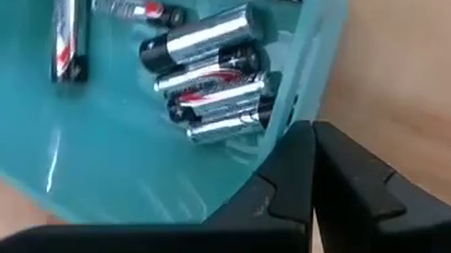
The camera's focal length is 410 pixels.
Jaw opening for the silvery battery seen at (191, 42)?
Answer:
around 0.6 in
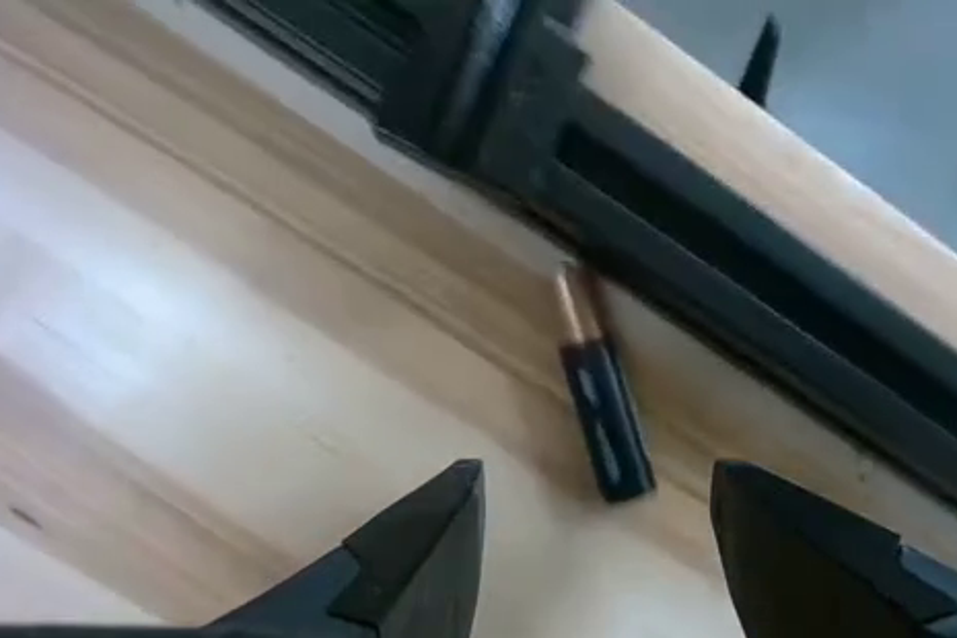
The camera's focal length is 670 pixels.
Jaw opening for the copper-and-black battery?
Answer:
around 0.4 in
